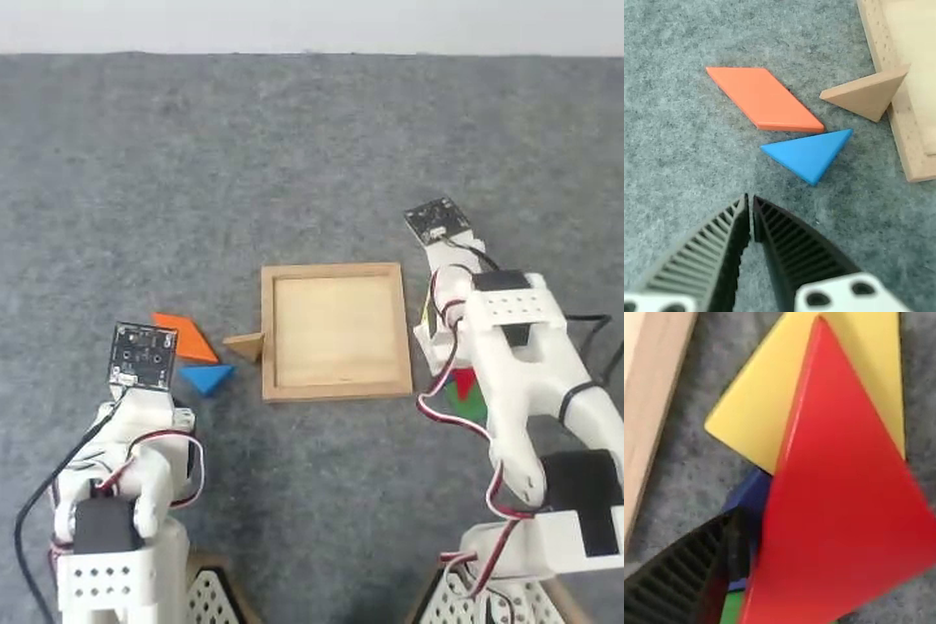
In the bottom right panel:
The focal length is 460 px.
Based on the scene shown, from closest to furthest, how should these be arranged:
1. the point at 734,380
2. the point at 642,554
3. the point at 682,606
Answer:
1. the point at 682,606
2. the point at 734,380
3. the point at 642,554

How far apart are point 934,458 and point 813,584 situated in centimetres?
4.9

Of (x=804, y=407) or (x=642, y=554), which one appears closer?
(x=804, y=407)

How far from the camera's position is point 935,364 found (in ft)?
0.397

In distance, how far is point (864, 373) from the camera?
11.2cm

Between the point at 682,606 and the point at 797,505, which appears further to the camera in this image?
the point at 797,505

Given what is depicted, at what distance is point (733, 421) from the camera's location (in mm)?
116

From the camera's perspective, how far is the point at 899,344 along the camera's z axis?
0.365 feet

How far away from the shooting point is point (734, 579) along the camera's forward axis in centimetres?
11.7

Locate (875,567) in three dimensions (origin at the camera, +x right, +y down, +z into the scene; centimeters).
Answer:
(2.6, 2.8, 12.8)

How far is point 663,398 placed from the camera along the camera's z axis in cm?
11.2

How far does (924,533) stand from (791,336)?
6.4 centimetres

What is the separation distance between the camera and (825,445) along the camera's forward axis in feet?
0.373

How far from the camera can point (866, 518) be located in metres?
0.122

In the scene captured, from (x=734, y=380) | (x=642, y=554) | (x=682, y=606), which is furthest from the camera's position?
(x=642, y=554)

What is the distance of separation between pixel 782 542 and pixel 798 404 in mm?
36

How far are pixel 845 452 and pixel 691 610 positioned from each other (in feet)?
0.172

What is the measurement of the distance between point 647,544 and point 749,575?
0.032m

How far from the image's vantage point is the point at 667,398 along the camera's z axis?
113 mm

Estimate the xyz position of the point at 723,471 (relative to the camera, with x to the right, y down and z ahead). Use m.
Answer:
(-0.016, 0.001, 0.129)

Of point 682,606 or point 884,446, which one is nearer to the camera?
point 682,606

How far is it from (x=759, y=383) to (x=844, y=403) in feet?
0.070

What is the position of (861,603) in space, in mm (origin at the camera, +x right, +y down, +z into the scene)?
(23, 38, 131)
